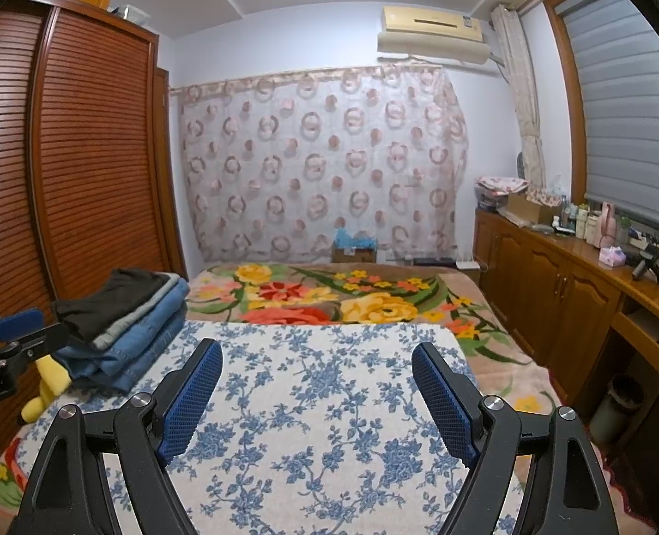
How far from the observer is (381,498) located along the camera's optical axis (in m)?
0.214

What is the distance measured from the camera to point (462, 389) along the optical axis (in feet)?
0.265

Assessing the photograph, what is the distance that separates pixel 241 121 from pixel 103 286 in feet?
6.245

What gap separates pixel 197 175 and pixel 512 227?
2.355 metres

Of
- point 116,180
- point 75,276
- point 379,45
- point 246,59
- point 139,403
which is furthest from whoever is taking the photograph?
point 246,59

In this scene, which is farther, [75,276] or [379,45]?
[379,45]

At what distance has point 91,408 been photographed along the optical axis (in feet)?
0.926

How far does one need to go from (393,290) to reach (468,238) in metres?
1.244

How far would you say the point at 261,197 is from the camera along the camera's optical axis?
2.120 meters

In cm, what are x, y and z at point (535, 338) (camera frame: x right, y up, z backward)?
(115.3, -39.7, -125.0)

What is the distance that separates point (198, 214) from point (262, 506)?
233.6 centimetres

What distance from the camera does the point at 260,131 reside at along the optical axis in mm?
1941

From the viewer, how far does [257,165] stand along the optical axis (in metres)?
2.033

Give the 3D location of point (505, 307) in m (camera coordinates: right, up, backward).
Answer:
(1.176, -0.265, -1.619)

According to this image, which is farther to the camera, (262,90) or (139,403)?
(262,90)

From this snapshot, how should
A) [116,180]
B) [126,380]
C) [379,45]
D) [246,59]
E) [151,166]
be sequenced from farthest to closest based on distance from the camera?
[246,59]
[379,45]
[151,166]
[116,180]
[126,380]

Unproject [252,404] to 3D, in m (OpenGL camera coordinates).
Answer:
(-0.103, -0.187, -0.346)

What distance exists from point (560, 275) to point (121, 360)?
1610 millimetres

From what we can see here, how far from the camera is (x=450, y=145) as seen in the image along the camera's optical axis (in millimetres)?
1859

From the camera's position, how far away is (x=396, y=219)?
2.102 m

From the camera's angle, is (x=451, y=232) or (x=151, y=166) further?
(x=451, y=232)

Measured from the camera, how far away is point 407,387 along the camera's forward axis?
36.9 cm

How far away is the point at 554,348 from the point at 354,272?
3.796 feet
